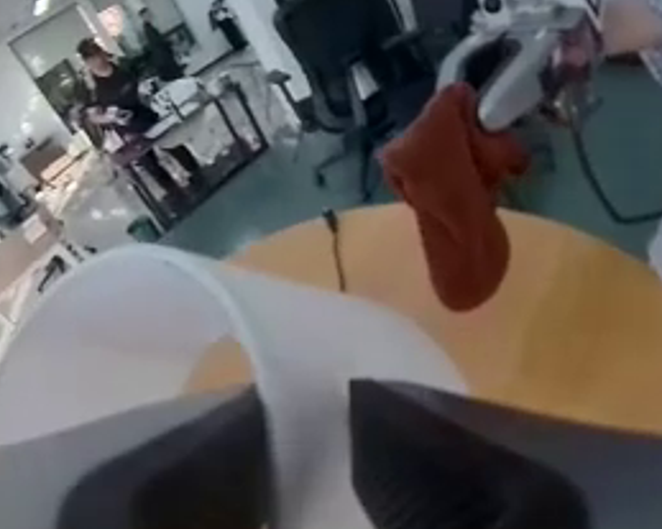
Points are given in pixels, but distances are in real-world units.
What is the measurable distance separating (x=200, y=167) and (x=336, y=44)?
5.569ft

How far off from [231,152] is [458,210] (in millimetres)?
2710

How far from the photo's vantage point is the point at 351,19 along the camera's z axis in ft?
4.359

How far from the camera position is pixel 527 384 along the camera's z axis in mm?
407

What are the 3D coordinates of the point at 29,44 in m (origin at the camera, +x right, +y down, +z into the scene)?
(-3.959, -2.757, 3.606)

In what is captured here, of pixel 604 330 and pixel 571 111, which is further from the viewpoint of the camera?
pixel 604 330

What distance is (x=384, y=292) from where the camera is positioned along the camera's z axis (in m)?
0.566

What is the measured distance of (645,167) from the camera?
4.626ft

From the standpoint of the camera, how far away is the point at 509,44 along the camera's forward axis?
25.5 cm

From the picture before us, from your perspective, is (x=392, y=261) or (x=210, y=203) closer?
(x=392, y=261)

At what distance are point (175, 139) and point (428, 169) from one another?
2.378m

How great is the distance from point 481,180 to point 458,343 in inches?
10.99

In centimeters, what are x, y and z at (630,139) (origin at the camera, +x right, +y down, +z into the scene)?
(143.3, -53.4, 152.7)

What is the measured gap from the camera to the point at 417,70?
160.7cm

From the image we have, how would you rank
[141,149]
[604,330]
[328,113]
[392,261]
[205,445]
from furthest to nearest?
1. [141,149]
2. [328,113]
3. [392,261]
4. [604,330]
5. [205,445]

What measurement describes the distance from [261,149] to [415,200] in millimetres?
2556

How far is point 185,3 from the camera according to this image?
4.331 meters

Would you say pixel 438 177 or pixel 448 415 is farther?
pixel 438 177

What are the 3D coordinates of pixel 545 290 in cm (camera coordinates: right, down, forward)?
(27.3, 3.9, 46.9)

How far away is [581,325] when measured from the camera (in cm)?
42.1

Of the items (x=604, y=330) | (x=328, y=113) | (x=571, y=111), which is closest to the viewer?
(x=571, y=111)

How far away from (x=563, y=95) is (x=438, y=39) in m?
1.745

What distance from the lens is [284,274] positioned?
66.7 centimetres
